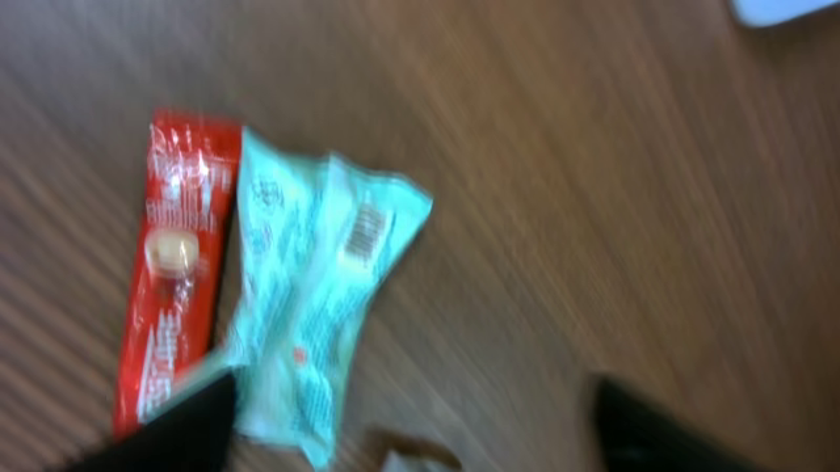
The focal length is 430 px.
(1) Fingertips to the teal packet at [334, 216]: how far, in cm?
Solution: 9.5
